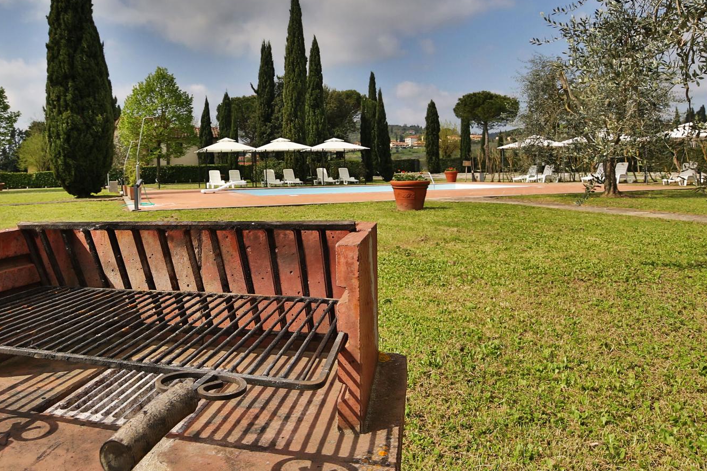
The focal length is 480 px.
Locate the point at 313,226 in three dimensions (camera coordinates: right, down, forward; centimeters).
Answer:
(-21, -6, 238)

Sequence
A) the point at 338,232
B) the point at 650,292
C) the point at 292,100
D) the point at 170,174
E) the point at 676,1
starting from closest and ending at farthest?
the point at 338,232 < the point at 676,1 < the point at 650,292 < the point at 292,100 < the point at 170,174

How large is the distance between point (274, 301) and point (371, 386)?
603mm

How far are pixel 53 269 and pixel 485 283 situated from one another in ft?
16.3

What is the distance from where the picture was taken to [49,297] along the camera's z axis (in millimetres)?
2514

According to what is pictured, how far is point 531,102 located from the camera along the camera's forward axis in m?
26.5

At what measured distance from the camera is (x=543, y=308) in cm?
560

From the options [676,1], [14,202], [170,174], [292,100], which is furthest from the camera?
[170,174]

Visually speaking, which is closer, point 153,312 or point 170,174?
point 153,312

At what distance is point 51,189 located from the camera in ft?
101

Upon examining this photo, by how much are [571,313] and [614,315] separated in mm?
383

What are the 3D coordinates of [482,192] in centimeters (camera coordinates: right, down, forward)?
(490, -185, 1994)

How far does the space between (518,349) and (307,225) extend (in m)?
2.96

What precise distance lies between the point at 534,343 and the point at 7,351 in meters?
4.24

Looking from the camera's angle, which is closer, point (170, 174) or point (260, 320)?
point (260, 320)

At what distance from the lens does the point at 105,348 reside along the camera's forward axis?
6.56ft

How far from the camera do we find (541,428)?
361 centimetres

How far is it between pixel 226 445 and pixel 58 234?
1.69 meters

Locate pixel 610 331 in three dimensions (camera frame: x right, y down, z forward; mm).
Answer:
(2298, 834, 5038)

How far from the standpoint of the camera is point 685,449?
11.4ft

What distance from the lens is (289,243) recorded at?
2.47m

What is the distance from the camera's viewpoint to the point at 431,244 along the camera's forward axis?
8.12 m

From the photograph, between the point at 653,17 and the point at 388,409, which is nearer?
the point at 388,409
